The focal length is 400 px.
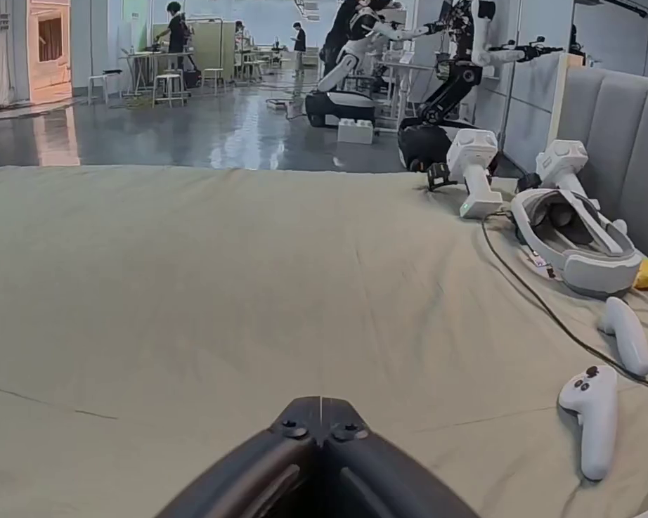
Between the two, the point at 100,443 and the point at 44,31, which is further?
the point at 44,31

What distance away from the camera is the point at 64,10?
5004mm

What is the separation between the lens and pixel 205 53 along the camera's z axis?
5.67 metres

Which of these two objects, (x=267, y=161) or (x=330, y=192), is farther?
(x=267, y=161)

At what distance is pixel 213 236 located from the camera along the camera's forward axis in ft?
2.15

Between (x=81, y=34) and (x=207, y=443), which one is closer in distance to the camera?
(x=207, y=443)

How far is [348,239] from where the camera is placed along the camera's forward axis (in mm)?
674

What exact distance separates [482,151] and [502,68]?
122.48 inches

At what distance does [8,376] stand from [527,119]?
326.0cm

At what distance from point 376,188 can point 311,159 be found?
2.15m

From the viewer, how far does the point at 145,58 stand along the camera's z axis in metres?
5.45

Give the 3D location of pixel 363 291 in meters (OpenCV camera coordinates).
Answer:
(0.053, 0.044, 0.539)

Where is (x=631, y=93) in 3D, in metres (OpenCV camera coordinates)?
(0.666, -0.343, 0.641)

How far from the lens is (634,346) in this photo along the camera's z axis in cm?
39.4

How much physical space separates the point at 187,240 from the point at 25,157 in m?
3.60

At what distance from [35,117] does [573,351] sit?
6.31 meters

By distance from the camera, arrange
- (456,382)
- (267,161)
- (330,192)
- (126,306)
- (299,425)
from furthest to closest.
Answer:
1. (267,161)
2. (330,192)
3. (126,306)
4. (456,382)
5. (299,425)

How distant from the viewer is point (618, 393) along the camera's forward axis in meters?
0.36

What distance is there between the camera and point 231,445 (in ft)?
1.04

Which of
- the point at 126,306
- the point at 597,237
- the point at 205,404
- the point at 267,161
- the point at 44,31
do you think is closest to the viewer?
the point at 205,404

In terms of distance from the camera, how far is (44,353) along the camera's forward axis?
14.76 inches

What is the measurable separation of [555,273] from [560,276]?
0.43 inches

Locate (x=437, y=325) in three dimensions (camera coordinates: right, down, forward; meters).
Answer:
(0.141, 0.084, 0.480)
